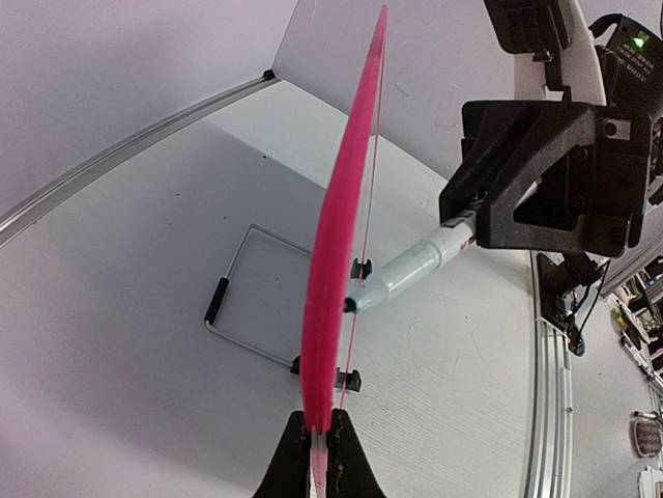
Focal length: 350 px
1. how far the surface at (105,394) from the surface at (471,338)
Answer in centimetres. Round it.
47 centimetres
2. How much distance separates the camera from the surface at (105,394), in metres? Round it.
0.25 metres
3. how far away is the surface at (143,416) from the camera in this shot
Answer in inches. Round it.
10 inches
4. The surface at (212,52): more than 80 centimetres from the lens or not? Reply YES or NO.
NO
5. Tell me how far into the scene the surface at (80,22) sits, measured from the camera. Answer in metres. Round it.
0.28 metres
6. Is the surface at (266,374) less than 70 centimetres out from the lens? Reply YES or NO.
YES
